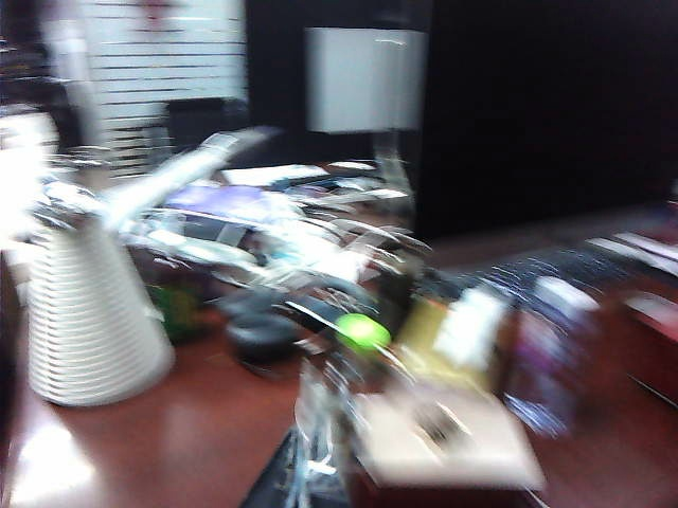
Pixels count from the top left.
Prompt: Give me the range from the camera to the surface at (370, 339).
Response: ~634 millimetres

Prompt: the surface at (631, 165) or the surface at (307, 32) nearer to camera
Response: the surface at (631, 165)

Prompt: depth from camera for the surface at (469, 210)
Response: ~777 millimetres

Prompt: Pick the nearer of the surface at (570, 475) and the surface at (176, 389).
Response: the surface at (570, 475)

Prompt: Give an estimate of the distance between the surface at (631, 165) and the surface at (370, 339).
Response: ~598 millimetres

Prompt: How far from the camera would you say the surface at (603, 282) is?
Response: ~927 millimetres

